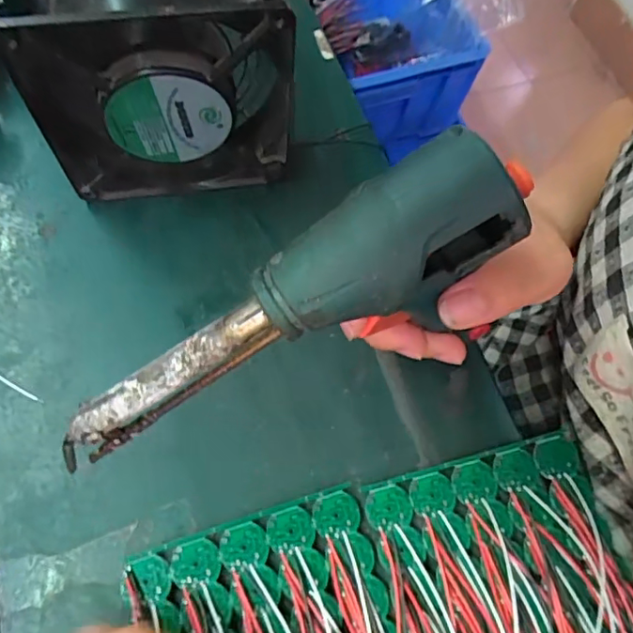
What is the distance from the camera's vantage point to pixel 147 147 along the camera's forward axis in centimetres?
27.0

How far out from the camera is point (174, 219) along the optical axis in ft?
1.020

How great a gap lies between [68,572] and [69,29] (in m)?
0.225

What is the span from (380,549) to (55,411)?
0.167 m

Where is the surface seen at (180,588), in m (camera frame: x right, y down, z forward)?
(-0.058, 0.116, 0.233)

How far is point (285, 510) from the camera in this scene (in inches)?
9.85

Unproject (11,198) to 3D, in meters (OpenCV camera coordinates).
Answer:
(-0.175, -0.068, 0.304)

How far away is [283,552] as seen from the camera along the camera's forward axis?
0.797ft

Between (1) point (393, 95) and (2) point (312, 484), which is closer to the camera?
(2) point (312, 484)

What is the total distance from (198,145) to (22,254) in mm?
115

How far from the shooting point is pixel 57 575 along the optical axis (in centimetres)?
23.7

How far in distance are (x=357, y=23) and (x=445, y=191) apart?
92.5cm

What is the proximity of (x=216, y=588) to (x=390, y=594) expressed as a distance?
0.076 metres

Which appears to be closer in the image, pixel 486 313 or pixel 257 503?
pixel 486 313

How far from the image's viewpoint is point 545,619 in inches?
9.39

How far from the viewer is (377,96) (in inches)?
31.25

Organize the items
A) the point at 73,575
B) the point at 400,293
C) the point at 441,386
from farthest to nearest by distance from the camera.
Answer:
the point at 441,386
the point at 73,575
the point at 400,293

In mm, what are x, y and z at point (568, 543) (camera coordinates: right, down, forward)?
(115, 103, 255)

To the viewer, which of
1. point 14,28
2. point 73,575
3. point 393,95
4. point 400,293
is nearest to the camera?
point 400,293

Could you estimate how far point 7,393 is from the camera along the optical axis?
0.262 m

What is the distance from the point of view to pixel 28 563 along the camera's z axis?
23.8 centimetres

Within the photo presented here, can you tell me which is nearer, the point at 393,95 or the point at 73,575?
the point at 73,575
